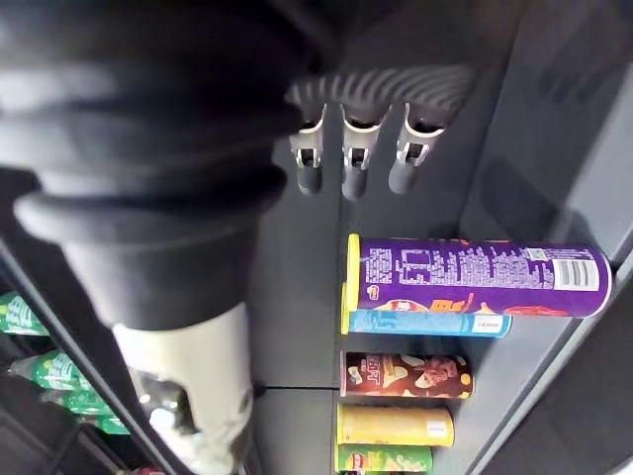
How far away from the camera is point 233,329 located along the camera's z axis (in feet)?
0.248

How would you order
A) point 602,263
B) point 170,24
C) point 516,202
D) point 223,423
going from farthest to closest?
point 516,202 > point 602,263 > point 223,423 > point 170,24

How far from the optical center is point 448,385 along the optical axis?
17.01 inches

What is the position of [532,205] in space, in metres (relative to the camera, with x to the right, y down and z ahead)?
(0.231, -0.045, 0.309)

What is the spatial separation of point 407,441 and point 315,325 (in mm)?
259

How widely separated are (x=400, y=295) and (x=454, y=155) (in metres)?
0.298

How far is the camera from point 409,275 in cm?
20.9

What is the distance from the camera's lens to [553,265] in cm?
20.8

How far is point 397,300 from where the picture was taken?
0.211 m

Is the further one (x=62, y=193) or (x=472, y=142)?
(x=472, y=142)

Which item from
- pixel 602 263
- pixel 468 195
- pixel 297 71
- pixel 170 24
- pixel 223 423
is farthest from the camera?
pixel 468 195

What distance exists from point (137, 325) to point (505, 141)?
42.2 cm

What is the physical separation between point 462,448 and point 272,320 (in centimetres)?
39.2

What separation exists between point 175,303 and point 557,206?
1.104ft

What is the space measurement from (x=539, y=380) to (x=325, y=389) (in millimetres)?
504

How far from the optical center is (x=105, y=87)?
0.043 m

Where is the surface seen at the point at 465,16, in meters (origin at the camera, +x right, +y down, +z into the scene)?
(0.034, -0.050, 0.064)

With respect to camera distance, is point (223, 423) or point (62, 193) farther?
point (223, 423)

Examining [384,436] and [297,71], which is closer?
[297,71]

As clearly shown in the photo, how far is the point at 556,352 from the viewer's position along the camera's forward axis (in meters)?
0.270

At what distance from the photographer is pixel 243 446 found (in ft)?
0.295

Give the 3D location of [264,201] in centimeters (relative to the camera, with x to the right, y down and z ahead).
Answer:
(-1.0, -1.0, 6.5)

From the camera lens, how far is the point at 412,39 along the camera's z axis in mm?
67
